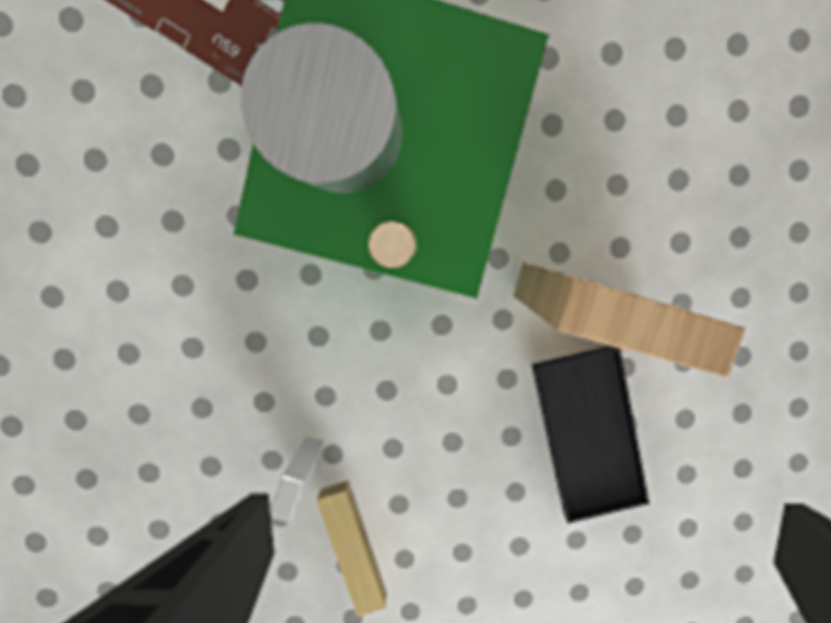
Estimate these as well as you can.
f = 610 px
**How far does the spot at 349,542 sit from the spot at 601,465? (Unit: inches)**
5.2 inches

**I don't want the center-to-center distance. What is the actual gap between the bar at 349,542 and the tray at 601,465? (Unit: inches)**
3.9 inches

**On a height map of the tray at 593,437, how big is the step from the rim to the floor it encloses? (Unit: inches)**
0.3 inches

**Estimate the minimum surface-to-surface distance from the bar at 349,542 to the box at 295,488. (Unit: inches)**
0.3 inches

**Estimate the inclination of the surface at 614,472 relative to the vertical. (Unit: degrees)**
90 deg

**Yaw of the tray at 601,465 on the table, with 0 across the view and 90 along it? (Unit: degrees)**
77 deg

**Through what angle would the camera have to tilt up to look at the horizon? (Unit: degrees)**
83 deg

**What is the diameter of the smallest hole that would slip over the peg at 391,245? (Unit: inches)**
0.6 inches

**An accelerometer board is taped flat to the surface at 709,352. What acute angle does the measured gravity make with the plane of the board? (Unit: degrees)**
90 deg

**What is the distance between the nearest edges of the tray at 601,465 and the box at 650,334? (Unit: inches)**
0.4 inches

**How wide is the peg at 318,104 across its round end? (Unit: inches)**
1.7 inches

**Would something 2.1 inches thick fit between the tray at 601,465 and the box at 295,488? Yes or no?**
yes

